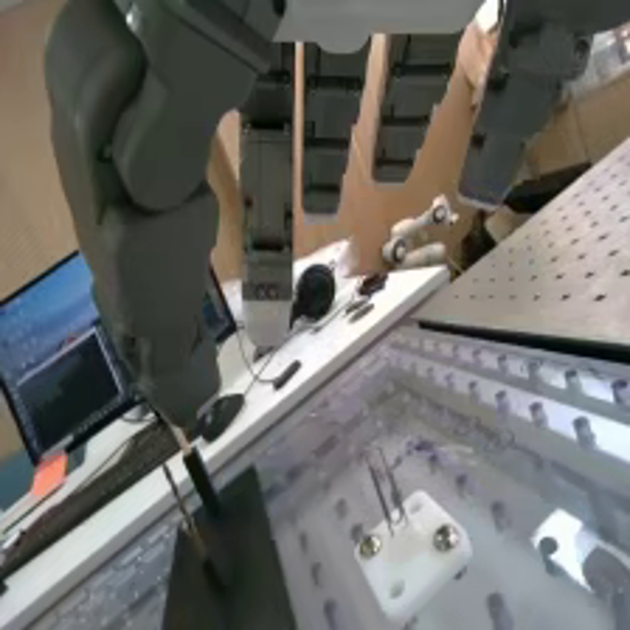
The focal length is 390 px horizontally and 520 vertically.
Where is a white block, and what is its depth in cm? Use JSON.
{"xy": [414, 552], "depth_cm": 15.6}
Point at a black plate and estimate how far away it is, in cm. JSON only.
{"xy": [240, 555], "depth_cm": 22.4}
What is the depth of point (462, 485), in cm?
18.2
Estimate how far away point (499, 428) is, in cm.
19.8
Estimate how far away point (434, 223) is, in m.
2.734
